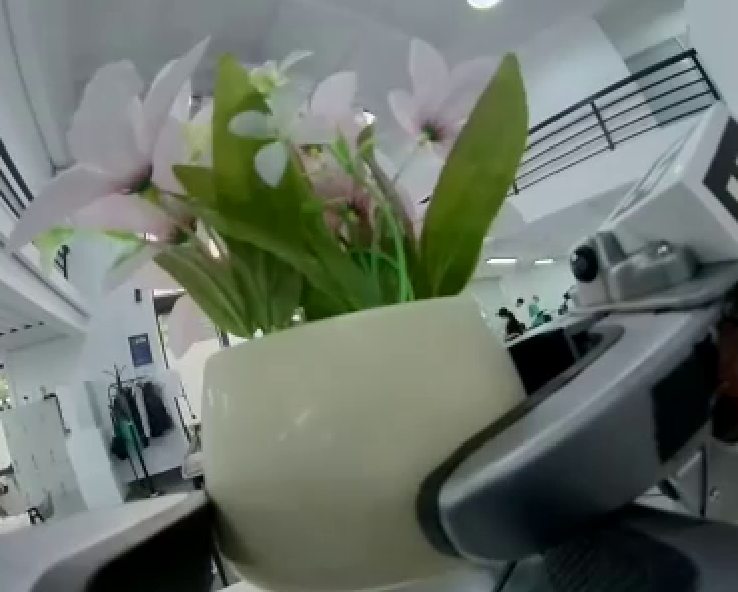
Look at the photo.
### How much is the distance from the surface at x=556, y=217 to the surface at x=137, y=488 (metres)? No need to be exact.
roughly 7.3 m

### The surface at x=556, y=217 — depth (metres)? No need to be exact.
roughly 4.2 m

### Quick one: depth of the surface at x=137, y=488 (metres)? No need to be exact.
roughly 3.1 m

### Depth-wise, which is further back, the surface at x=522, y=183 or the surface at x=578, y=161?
the surface at x=522, y=183

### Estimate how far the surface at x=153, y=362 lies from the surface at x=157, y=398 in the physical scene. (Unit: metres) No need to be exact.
roughly 0.6 m

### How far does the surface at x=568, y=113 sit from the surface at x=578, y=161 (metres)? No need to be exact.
roughly 0.8 m

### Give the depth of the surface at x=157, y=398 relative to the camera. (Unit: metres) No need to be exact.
roughly 3.7 m

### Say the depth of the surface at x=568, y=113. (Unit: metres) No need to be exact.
roughly 3.6 m

